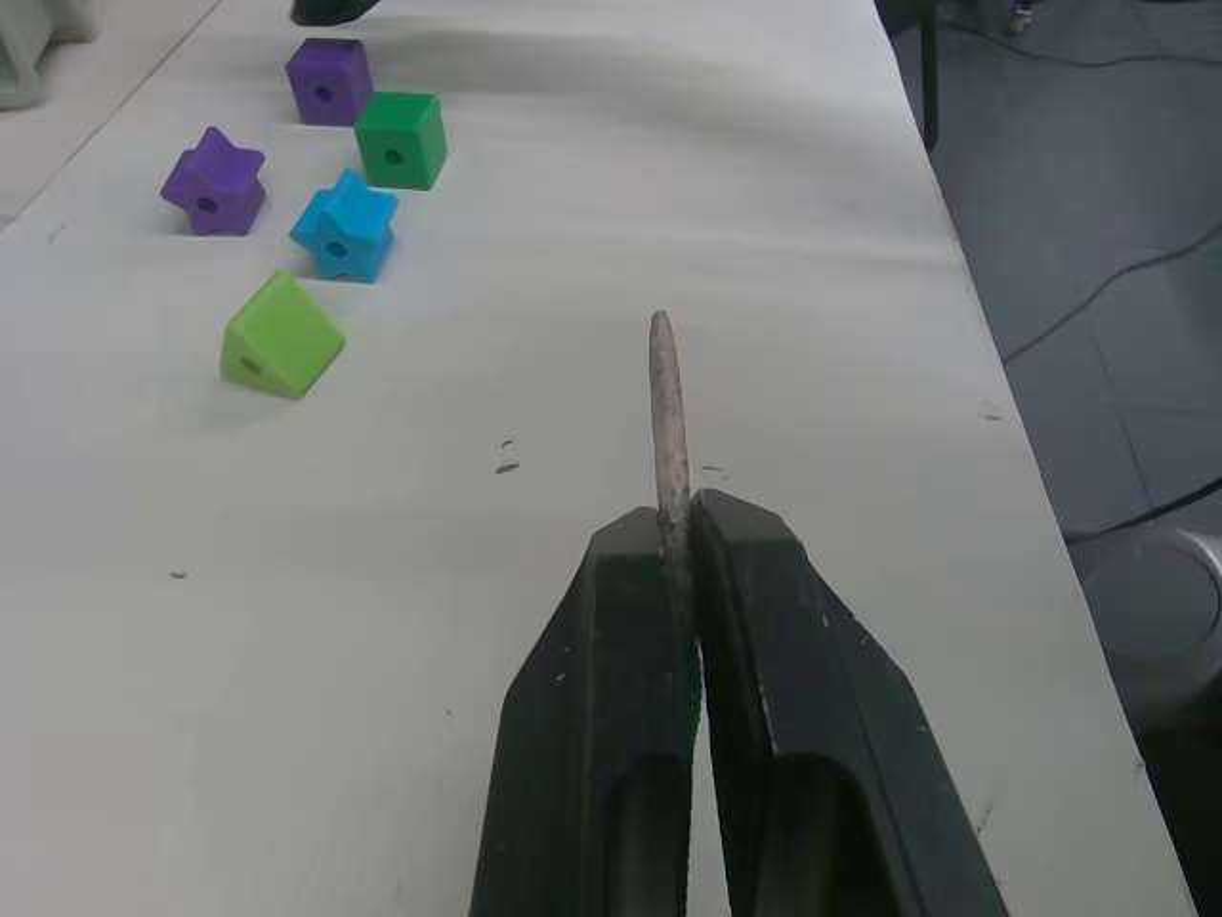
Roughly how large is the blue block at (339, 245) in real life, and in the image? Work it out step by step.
True size ~ 3.7 cm
Edge pixels: (320, 277), (372, 192)
Size in pixels = sqrt((372 - 320)**2 + (277 - 192)**2) = 100 px
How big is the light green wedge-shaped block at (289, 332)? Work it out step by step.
True size ~ 3.5 cm
Edge pixels: (244, 382), (315, 305)
Size in pixels = sqrt((315 - 244)**2 + (382 - 305)**2) = 105 px
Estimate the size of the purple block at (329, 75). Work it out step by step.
True size ~ 3.8 cm
Edge pixels: (329, 39), (329, 125)
Size in pixels = 125 - 39 = 86 px
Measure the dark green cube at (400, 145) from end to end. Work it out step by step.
True size ~ 3.8 cm
Edge pixels: (400, 94), (400, 188)
Size in pixels = 188 - 94 = 94 px
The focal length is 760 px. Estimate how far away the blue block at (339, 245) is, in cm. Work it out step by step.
Distance from the camera = focal length * true size / size in pixels = 760 * 3.7 / 100 = 28.1 cm
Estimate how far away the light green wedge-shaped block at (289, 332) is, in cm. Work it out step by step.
Distance from the camera = focal length * true size / size in pixels = 760 * 3.5 / 105 = 25.3 cm
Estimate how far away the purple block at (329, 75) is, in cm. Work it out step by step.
Distance from the camera = focal length * true size / size in pixels = 760 * 3.8 / 86 = 33.6 cm
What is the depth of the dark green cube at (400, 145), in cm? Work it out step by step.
Distance from the camera = focal length * true size / size in pixels = 760 * 3.8 / 94 = 30.7 cm
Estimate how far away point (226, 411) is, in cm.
24.8
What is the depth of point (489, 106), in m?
0.367
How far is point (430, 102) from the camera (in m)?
0.316
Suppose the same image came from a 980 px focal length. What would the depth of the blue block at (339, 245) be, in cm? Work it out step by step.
Distance from the camera = focal length * true size / size in pixels = 980 * 3.7 / 100 = 36.3 cm
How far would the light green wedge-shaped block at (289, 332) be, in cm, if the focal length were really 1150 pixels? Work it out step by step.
Distance from the camera = focal length * true size / size in pixels = 1150 * 3.5 / 105 = 38.3 cm
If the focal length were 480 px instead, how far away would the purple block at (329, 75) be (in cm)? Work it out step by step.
Distance from the camera = focal length * true size / size in pixels = 480 * 3.8 / 86 = 21.2 cm
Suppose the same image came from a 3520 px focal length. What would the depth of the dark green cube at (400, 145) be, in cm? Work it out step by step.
Distance from the camera = focal length * true size / size in pixels = 3520 * 3.8 / 94 = 142.3 cm
